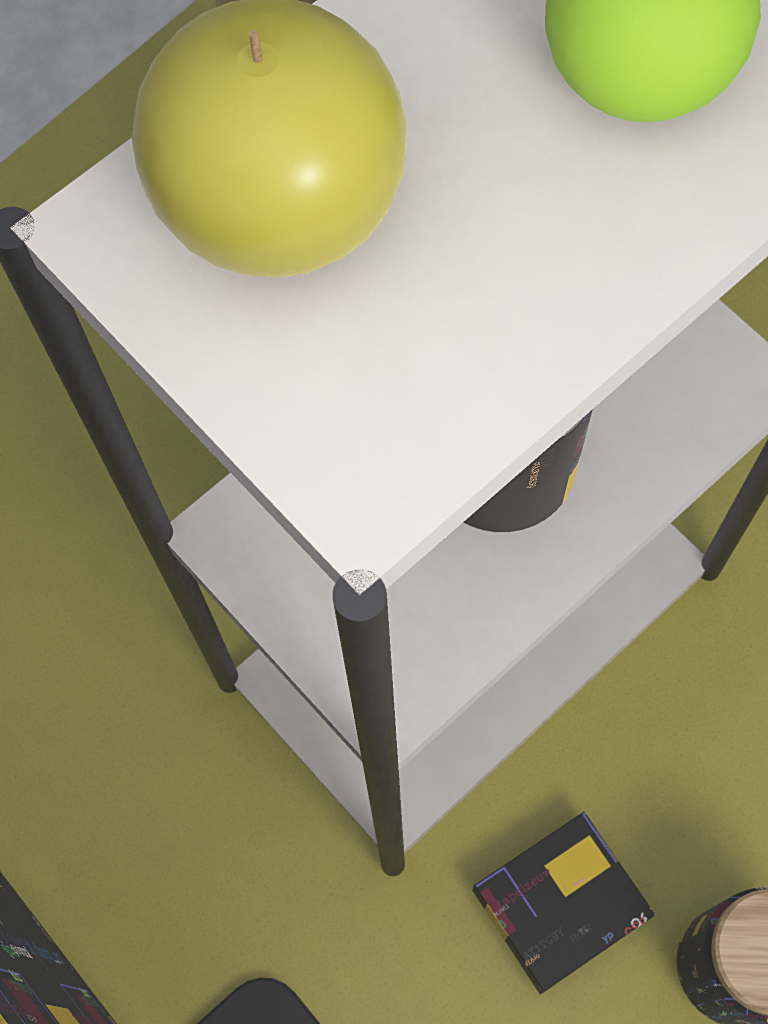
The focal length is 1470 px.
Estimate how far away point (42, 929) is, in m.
0.82
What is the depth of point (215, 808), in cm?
96.3
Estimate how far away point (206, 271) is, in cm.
45.3
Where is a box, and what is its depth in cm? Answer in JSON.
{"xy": [562, 902], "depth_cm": 90.8}
